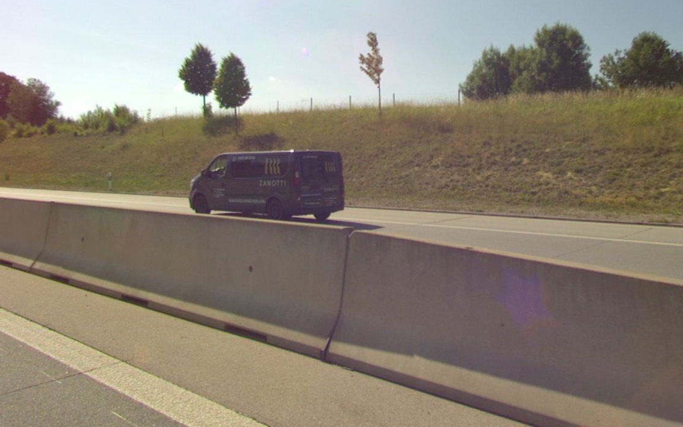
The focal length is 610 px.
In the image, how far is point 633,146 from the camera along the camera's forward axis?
21024mm

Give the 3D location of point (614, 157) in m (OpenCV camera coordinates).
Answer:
(9.65, -1.93, 20.85)

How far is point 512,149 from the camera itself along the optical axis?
79.9 feet

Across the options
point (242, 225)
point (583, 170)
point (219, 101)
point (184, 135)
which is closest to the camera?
point (242, 225)

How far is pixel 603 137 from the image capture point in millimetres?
22246

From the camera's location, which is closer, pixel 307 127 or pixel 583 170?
pixel 583 170

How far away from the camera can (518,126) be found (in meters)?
26.6

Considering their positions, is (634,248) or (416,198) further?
(416,198)

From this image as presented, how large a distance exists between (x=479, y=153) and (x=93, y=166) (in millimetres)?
35066

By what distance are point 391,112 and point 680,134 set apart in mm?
17828

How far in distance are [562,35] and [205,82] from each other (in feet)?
96.5

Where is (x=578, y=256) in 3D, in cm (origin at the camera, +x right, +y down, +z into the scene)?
(394, 69, 1000)

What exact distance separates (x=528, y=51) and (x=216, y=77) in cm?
2638

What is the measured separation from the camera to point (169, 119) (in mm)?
55849

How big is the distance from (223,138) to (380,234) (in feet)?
101

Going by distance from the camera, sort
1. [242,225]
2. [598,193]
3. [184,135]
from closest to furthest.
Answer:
[242,225]
[598,193]
[184,135]

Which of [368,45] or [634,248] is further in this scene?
[368,45]

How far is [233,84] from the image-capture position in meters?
40.7

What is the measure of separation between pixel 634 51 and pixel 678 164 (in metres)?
43.1

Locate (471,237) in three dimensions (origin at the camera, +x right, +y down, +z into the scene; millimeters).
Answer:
(2762, 490, 12827)

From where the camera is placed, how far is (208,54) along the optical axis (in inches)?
1969

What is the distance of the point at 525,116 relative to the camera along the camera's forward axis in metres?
27.8

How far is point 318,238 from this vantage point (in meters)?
13.3
